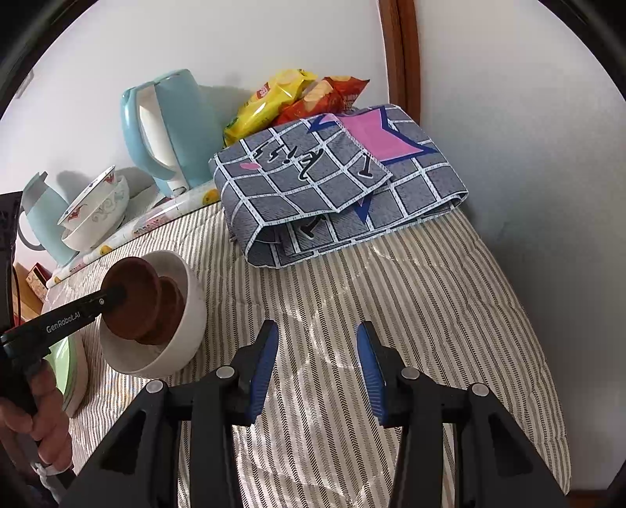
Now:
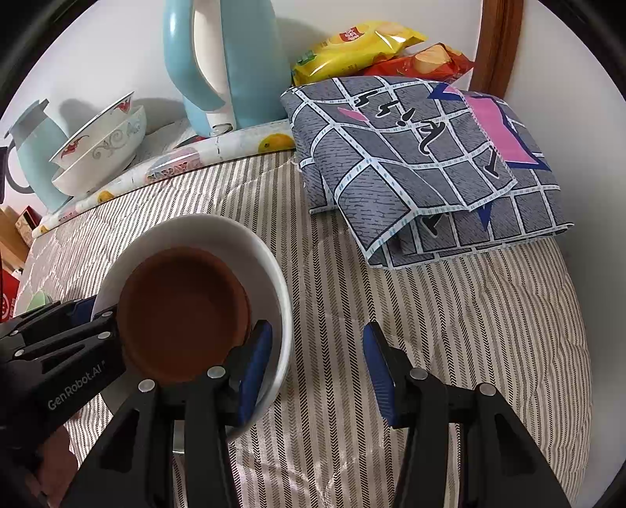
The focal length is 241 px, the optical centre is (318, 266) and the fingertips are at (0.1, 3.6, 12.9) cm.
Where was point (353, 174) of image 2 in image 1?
[235, 211]
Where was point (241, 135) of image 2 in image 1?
[190, 194]
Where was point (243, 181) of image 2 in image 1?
[195, 227]
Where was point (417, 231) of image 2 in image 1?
[295, 238]
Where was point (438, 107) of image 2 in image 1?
[316, 137]
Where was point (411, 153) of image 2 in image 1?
[290, 182]
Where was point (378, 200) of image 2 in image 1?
[246, 223]
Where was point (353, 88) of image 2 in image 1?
[253, 144]
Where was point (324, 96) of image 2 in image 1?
[232, 157]
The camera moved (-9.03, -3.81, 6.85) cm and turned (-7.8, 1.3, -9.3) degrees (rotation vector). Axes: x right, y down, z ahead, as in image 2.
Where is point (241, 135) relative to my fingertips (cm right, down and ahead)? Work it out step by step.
Match in image 1: (190, 194)
Lens distortion: too large to triangulate
Estimated depth ~ 20.9 cm
Right of the camera ~ -7.8 cm
Down from the camera ~ -13.3 cm
Offset = (right, down, depth) - fingertips = (-7.8, -13.3, 20.9) - (0.1, 3.6, 12.9) = (-7.9, -16.9, 8.0) cm
Between the fingers? no
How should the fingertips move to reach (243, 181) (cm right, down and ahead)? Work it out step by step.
Match in image 1: (195, 227)
Lens distortion: too large to triangulate
Estimated depth ~ 21.6 cm
Right of the camera ~ -7.3 cm
Down from the camera ~ -8.3 cm
Offset = (right, down, depth) - fingertips = (-7.3, -8.3, 21.6) - (0.1, 3.6, 12.9) = (-7.4, -11.9, 8.7) cm
Between the fingers? no
